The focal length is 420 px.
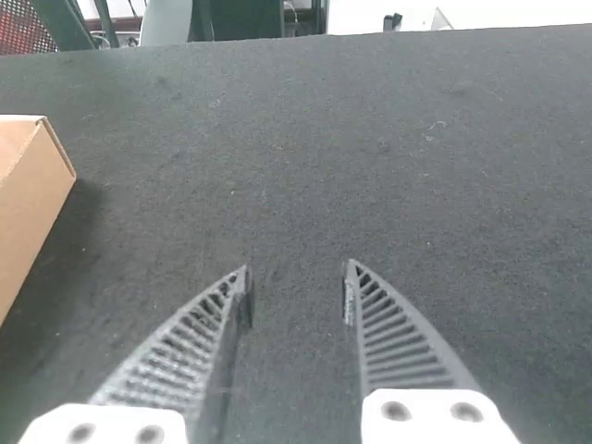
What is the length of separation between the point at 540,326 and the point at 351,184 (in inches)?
5.30

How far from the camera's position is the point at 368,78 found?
37.4cm

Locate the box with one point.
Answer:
(27,186)

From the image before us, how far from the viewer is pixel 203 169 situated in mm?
297

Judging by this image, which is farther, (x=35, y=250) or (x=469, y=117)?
(x=469, y=117)

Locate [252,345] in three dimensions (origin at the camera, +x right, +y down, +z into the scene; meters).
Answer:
(-0.019, 0.064, 0.206)

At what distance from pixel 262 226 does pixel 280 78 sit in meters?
0.177

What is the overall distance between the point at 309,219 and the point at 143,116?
0.177m

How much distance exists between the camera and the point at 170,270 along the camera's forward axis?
0.238 meters

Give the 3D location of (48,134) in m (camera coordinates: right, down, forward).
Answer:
(-0.150, -0.051, 0.261)

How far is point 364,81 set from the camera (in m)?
0.370

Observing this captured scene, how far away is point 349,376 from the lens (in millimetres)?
196

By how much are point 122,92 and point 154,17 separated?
41.6 centimetres

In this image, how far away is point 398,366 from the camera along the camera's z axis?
9.6cm

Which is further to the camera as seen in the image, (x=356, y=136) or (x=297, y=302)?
(x=356, y=136)

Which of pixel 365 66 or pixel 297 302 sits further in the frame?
pixel 365 66

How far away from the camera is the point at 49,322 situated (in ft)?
0.716

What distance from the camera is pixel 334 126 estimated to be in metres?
0.327
